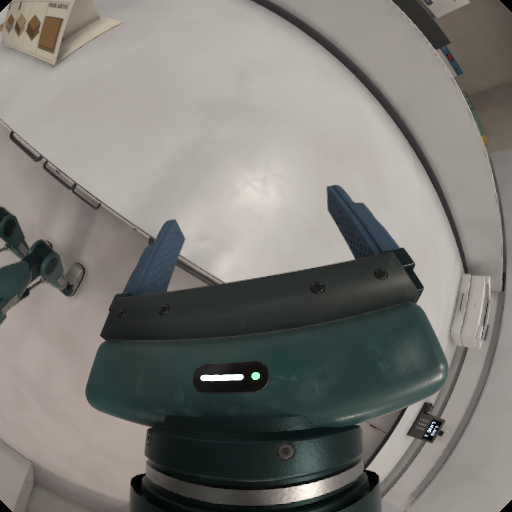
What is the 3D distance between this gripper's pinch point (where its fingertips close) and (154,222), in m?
0.180

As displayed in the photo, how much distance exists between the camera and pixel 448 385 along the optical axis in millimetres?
849

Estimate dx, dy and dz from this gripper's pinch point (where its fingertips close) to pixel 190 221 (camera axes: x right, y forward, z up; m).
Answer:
(-0.088, 0.138, 0.018)

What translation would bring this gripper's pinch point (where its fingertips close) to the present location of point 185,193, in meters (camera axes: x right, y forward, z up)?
(-0.097, 0.135, 0.059)

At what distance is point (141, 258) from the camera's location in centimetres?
11.9

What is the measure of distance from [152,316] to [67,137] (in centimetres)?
35.7

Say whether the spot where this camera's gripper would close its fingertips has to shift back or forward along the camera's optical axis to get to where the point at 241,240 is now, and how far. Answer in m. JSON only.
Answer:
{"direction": "forward", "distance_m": 0.169}

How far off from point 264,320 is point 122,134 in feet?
1.123

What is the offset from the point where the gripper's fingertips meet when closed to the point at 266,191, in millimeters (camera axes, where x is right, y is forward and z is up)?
(21, 188, 74)

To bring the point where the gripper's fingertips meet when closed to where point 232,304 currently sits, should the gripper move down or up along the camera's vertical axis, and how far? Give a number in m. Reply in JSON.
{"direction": "down", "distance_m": 0.045}

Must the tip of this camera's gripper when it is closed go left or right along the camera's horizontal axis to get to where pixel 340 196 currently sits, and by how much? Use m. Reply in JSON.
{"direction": "right", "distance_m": 0.056}

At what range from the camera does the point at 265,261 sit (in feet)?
1.096

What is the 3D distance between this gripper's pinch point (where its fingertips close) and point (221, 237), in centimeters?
16.3

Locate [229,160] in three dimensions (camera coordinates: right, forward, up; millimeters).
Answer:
(-42, 312, 151)

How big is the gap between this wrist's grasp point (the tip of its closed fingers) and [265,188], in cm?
20.4

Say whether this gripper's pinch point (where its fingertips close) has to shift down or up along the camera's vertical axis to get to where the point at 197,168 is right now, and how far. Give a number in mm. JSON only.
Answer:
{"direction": "up", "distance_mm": 100}

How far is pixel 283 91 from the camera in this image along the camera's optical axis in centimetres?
36.0

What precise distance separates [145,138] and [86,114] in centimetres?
12.7

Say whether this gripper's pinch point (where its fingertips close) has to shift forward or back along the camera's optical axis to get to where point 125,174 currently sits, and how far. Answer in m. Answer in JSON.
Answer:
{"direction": "forward", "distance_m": 0.099}

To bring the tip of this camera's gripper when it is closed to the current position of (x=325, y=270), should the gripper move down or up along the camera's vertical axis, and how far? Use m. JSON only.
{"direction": "down", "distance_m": 0.035}
